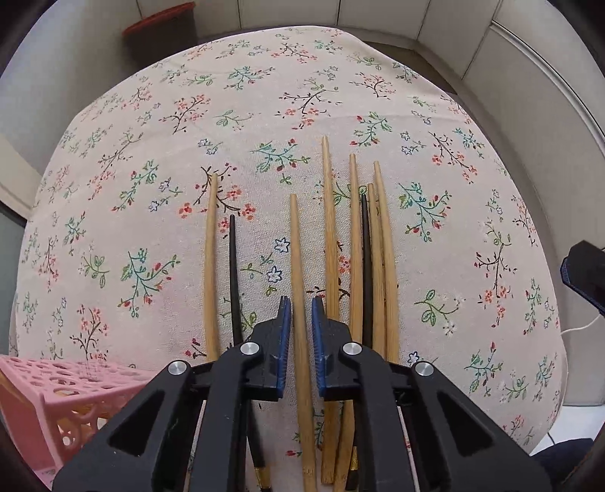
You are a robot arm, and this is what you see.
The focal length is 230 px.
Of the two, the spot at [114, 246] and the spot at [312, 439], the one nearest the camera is the spot at [312, 439].
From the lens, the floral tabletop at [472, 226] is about 14.8 cm away.
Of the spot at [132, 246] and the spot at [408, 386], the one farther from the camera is the spot at [132, 246].
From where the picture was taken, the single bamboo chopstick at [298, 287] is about 12.9 cm away.
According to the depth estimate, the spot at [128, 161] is 16.0 cm from the camera.
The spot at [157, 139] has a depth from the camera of 16.8 cm.
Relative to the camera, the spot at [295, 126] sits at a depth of 17.1 cm.
